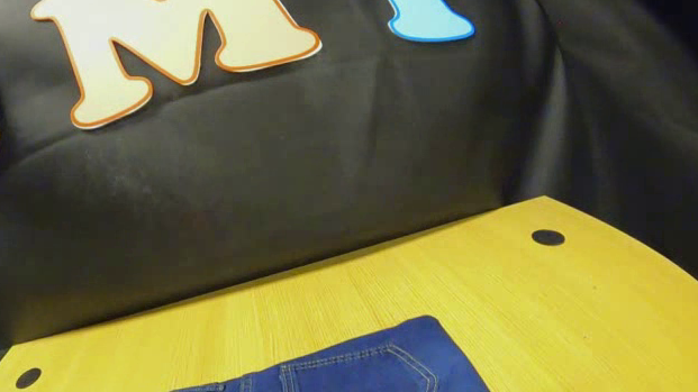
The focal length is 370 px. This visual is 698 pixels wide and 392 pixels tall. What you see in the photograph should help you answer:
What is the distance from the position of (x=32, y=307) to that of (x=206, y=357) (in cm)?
35.1

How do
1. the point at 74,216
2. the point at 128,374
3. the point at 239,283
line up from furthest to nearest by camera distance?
the point at 239,283 → the point at 74,216 → the point at 128,374

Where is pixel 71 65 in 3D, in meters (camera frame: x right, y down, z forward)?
(-0.338, -0.235, 0.357)

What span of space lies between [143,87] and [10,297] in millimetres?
444

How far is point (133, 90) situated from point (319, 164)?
0.277m

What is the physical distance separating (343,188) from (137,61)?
350mm

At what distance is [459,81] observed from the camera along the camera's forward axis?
568mm

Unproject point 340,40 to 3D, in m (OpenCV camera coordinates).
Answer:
(0.007, -0.260, 0.490)

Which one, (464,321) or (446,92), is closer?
(464,321)

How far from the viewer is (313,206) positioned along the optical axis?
1.701ft

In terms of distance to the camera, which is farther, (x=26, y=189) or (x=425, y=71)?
(x=425, y=71)

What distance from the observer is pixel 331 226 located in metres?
0.538

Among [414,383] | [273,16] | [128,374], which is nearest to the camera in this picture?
[414,383]

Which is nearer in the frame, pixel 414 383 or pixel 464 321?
pixel 414 383

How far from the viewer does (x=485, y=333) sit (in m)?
0.342

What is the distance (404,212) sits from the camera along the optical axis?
1.905ft

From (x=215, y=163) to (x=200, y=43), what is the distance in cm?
19.5

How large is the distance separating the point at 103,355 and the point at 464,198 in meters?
0.651

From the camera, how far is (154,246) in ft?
1.472

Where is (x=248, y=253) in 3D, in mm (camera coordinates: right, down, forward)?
(-145, 94, 503)

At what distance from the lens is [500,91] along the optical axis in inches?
24.12

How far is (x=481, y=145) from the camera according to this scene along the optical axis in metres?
0.612

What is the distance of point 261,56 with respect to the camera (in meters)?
0.453
